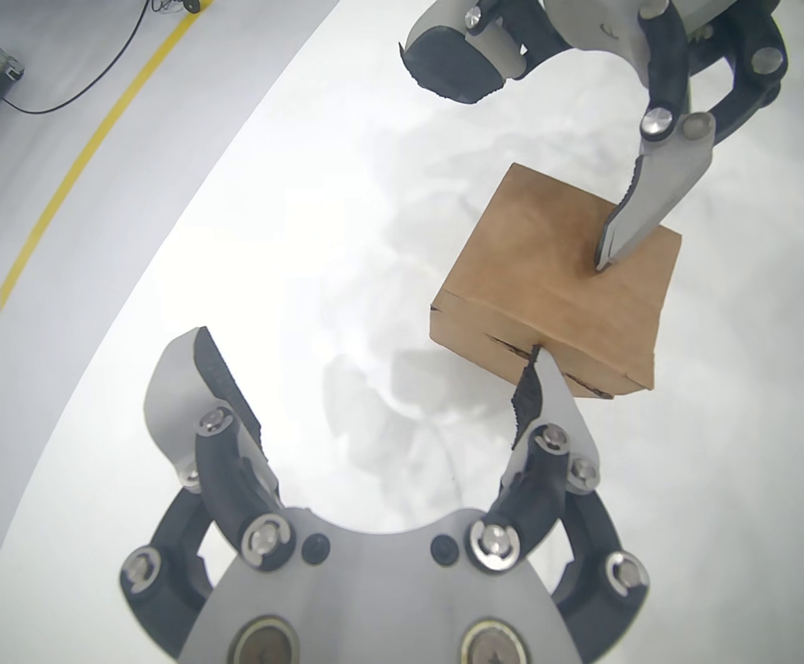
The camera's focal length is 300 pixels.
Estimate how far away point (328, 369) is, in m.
0.223
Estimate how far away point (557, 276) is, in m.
0.120
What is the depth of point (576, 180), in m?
0.217
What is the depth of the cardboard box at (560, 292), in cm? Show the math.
Real span ≈ 8.2 cm
Opposite edges: (463, 250), (656, 334)
Span in the image = √((656 − 463)² + (334 − 250)²) = 210 px
Distance = focal length × real span / span in the image = 300 × 8.2 / 210 = 11.7 cm
